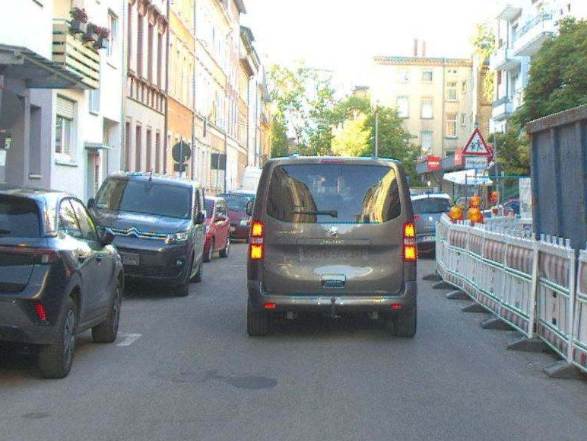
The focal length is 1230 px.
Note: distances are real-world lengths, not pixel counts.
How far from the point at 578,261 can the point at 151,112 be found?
110ft

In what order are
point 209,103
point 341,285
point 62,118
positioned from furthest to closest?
point 209,103 → point 62,118 → point 341,285

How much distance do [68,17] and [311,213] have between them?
778 inches

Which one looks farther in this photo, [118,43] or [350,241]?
[118,43]

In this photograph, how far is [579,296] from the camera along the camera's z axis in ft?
35.9

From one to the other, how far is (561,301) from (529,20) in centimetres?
5258

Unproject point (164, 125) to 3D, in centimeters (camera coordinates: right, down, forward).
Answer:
(-484, -343, 4674)

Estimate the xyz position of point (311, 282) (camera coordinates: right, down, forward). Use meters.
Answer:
(0.19, 0.60, 12.52)

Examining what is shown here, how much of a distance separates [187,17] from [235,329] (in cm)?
4158

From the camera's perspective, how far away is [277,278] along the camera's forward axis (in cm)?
1252

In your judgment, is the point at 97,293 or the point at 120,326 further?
the point at 120,326

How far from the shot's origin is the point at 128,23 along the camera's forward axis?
38365 mm

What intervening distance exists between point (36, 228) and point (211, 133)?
5671cm

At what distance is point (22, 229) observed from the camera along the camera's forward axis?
1018 centimetres

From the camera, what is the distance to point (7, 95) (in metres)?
18.3

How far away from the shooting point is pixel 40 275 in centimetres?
1005

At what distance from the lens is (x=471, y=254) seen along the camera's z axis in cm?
1915

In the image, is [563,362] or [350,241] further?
[350,241]

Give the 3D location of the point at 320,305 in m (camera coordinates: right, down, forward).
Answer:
(0.28, 0.81, 12.38)

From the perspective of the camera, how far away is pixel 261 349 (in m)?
12.1

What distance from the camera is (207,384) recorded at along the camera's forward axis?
10.0 metres

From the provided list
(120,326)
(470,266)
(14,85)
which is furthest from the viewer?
(14,85)

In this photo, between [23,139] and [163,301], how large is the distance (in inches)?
237
